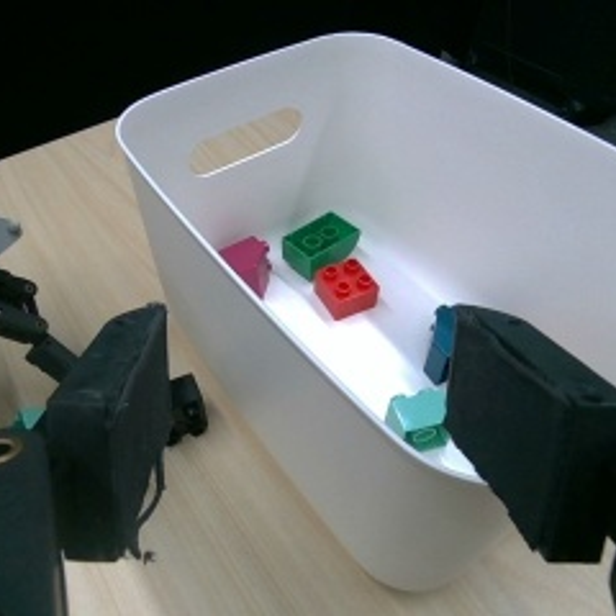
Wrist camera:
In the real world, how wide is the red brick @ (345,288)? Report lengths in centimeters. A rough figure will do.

4 centimeters

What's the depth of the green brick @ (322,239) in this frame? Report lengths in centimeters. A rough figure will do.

40 centimeters

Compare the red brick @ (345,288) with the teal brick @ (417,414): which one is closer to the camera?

the teal brick

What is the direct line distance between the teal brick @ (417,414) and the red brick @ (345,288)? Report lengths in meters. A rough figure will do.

0.11 meters

